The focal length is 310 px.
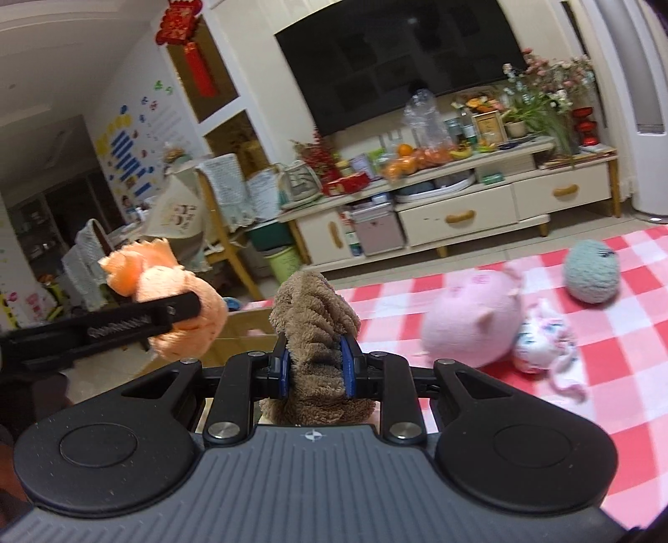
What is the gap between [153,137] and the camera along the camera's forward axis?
6.482ft

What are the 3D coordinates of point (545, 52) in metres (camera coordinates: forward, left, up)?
(0.847, -0.987, 0.955)

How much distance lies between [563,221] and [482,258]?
451mm

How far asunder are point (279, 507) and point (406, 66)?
4.901ft

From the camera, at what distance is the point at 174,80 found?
1653 mm

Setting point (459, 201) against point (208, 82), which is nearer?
point (459, 201)

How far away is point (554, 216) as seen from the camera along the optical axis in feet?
3.653

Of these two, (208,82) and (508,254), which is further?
(208,82)

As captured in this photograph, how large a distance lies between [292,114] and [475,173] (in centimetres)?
96.5

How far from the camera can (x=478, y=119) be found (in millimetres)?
1058

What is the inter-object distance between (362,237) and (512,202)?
0.663 metres

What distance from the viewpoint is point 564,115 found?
854mm

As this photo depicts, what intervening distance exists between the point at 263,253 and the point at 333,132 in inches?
29.74

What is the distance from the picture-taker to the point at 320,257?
1.550 m

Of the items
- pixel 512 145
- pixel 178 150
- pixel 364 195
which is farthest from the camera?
pixel 178 150

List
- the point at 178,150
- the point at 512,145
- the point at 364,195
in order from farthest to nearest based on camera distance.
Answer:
the point at 178,150 > the point at 364,195 > the point at 512,145

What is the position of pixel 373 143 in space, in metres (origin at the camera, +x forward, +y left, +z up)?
(1.425, -0.260, 0.612)

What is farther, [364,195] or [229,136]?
[229,136]

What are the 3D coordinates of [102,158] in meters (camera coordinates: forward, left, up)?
(2.372, 2.105, 1.075)

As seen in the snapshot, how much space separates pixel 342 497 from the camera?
42 millimetres

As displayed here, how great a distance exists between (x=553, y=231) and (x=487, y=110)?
1.937 ft

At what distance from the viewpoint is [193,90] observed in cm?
165.2

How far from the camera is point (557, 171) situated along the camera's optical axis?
90.7 centimetres
